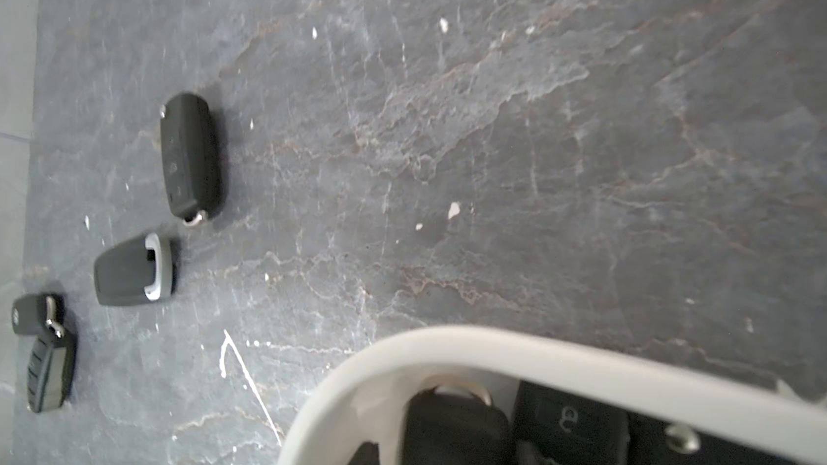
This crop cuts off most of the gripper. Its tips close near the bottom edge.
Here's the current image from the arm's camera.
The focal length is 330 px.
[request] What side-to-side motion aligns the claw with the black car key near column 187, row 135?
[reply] 5.7in left
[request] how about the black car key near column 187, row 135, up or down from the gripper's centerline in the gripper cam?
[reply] up
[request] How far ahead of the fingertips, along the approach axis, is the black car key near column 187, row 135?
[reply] approx. 5.0in
